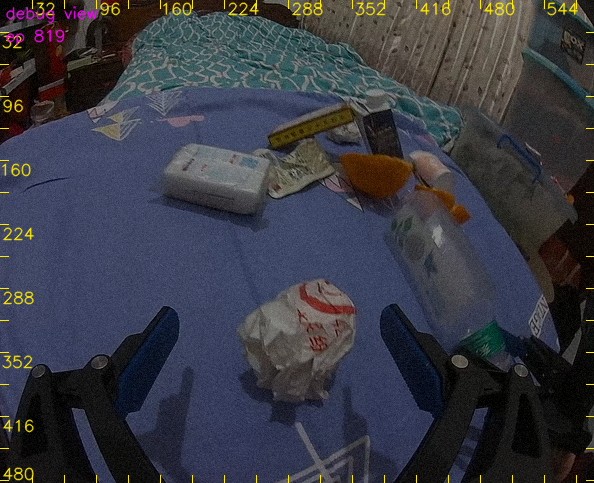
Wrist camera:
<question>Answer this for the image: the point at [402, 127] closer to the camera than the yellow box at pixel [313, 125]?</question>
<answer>No.</answer>
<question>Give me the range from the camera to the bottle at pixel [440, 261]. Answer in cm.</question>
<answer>20.0 centimetres.</answer>
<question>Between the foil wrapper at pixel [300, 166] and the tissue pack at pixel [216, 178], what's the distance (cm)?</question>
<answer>12.2 centimetres.</answer>
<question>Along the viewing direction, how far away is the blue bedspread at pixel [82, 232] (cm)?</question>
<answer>16.5 centimetres.</answer>
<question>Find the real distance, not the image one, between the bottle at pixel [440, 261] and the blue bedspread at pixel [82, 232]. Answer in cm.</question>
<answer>32.2 centimetres.</answer>
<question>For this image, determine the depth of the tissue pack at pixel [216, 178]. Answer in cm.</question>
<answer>20.8 centimetres.</answer>
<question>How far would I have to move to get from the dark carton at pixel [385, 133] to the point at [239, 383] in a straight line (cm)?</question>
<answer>32.8 centimetres.</answer>
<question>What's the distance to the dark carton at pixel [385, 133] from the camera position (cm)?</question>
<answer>30.6 centimetres.</answer>
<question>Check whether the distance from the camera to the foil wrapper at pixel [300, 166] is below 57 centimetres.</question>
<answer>Yes.</answer>
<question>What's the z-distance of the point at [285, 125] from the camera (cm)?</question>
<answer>33.5 centimetres.</answer>
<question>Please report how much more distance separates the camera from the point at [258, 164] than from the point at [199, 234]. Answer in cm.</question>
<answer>3.3 centimetres.</answer>
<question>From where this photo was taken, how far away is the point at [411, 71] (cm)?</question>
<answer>119.4 centimetres.</answer>
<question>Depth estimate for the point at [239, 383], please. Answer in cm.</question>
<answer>13.9 centimetres.</answer>
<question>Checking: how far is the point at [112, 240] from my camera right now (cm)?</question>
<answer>17.2 centimetres.</answer>
